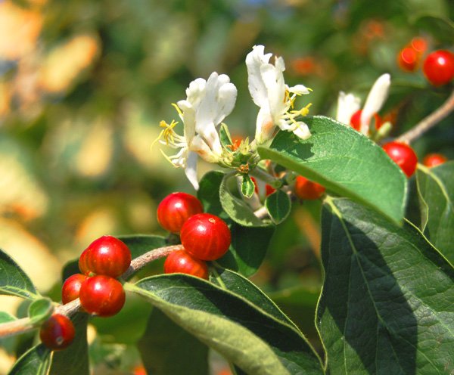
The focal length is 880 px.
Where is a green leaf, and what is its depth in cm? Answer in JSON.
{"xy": [343, 165], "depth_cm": 11.2}
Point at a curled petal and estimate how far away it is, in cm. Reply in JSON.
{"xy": [374, 100], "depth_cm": 14.3}
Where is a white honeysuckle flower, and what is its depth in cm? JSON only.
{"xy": [199, 123], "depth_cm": 12.4}
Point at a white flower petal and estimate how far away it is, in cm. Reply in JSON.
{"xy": [256, 75], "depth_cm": 12.3}
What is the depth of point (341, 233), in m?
0.13
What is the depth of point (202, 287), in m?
0.12
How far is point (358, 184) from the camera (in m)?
0.11
